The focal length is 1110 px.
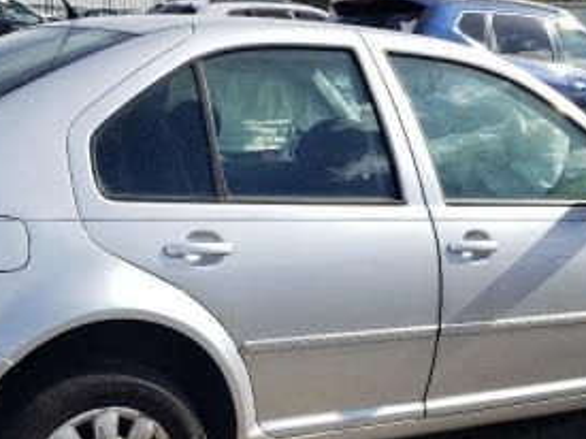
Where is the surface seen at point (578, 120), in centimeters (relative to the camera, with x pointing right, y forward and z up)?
(104, 418, 36)

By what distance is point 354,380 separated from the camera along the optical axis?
351 cm

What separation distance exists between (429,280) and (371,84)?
2.20 feet

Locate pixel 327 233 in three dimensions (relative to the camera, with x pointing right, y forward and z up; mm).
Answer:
(103, 3404, -44)

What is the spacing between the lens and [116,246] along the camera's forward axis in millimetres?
3015

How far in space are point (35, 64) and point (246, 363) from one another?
110cm

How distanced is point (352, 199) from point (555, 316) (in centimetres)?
92

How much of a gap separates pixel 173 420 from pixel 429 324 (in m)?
0.95

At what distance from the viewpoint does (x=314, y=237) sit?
11.0 feet

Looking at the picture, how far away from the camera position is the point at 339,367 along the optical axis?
11.3 feet

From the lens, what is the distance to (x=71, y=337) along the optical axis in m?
2.98

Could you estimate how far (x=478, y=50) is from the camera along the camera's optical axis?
4.11 metres

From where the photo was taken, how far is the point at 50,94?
313 cm

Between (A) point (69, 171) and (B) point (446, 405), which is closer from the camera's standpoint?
(A) point (69, 171)

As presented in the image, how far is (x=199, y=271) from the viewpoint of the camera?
3136 mm

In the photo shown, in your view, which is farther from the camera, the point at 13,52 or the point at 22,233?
the point at 13,52

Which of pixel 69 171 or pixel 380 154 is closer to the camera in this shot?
pixel 69 171

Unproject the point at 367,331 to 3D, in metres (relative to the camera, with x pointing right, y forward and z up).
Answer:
(0.23, 3.47, -0.35)

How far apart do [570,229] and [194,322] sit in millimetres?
1564

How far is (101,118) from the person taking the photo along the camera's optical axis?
313 centimetres

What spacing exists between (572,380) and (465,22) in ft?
24.1
